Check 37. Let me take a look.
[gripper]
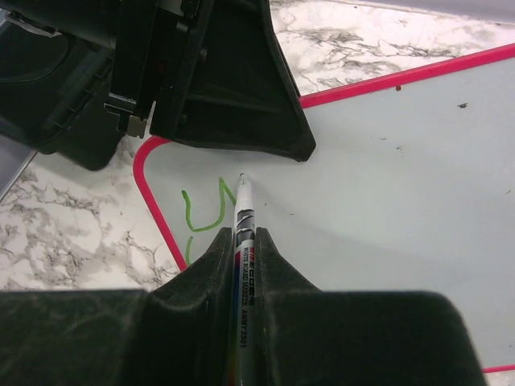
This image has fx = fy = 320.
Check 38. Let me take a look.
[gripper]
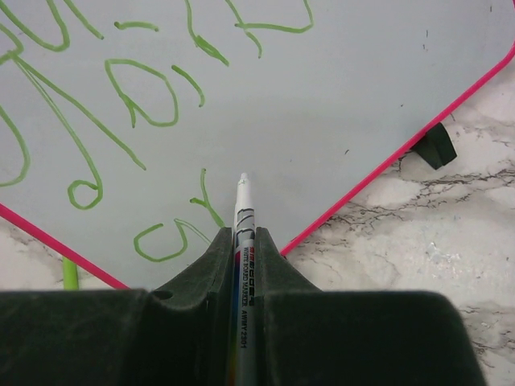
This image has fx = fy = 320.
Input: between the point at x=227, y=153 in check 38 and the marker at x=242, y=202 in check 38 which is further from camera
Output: The point at x=227, y=153 in check 38 sits farther back.
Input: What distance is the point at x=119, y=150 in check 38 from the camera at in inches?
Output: I'd estimate 7.3 inches.
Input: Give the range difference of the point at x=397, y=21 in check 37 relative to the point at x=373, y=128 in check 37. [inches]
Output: Close to 12.4 inches.
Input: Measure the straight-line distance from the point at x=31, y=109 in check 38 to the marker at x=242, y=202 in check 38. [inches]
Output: About 4.8 inches apart.
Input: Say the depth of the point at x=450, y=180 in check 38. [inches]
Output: 9.8 inches or so.
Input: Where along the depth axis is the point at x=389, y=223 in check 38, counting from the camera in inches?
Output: Around 10.0 inches.
